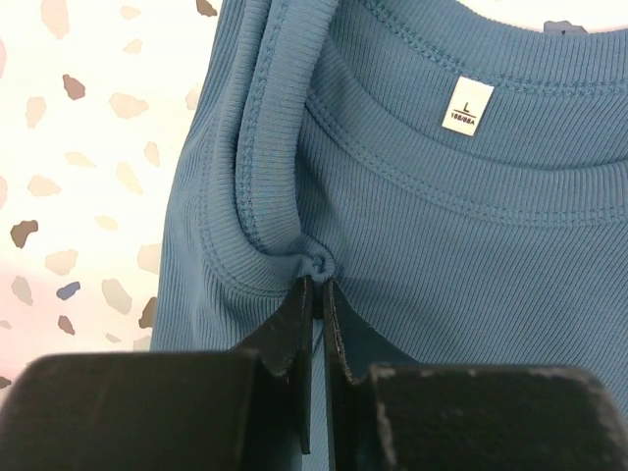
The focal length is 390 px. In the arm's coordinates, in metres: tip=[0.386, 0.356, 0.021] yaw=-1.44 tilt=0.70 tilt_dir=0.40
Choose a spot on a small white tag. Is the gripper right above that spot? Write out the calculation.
Small white tag: at (472, 95)
Going straight down, the gripper lands at: (322, 282)
Error right in the image ≈ 0.053 m
Error up in the image ≈ 0.070 m
Image right, in the arm's axes = (cos(yaw), sin(yaw)) = (cos(-1.44), sin(-1.44)) = (0.130, -0.991)
Image up, in the arm's axes = (-sin(yaw), cos(yaw)) = (0.991, 0.130)
Move = error right × image right + error up × image up = 0.053 × (0.130, -0.991) + 0.070 × (0.991, 0.130) = (0.076, -0.043) m
Target = tip + move = (0.386, 0.356) + (0.076, -0.043) = (0.462, 0.313) m
Length of the move = √(0.076² + (-0.043)²) = 0.087 m
Lined up (within 0.02 m)? 0.087 ≥ 0.02, so no
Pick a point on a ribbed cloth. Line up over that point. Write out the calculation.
Ribbed cloth: at (478, 247)
Going straight down, the gripper lands at: (322, 282)
Error right in the image ≈ 0.059 m
Error up in the image ≈ 0.017 m
Image right, in the arm's axes = (cos(yaw), sin(yaw)) = (cos(-1.44), sin(-1.44)) = (0.130, -0.991)
Image up, in the arm's axes = (-sin(yaw), cos(yaw)) = (0.991, 0.130)
Move = error right × image right + error up × image up = 0.059 × (0.130, -0.991) + 0.017 × (0.991, 0.130) = (0.025, -0.056) m
Target = tip + move = (0.386, 0.356) + (0.025, -0.056) = (0.411, 0.300) m
Length of the move = √(0.025² + (-0.056)²) = 0.061 m
Lined up to begin with (within 0.02 m)? 0.061 ≥ 0.02, so no
